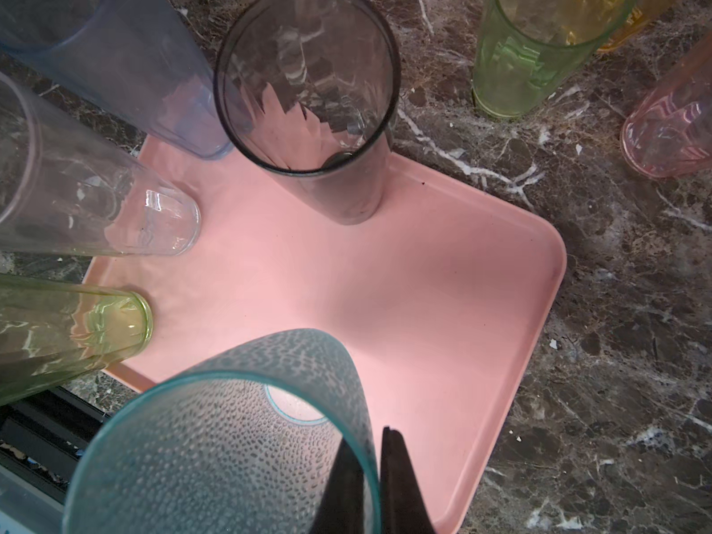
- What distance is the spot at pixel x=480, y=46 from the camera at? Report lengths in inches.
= 8.7
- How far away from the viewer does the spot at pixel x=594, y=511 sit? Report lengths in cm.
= 22.8
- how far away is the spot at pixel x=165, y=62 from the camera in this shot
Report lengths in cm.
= 19.2
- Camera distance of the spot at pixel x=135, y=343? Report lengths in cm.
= 26.7
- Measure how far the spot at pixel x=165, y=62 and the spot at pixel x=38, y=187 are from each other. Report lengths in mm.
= 97
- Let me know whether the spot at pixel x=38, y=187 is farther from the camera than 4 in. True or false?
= True
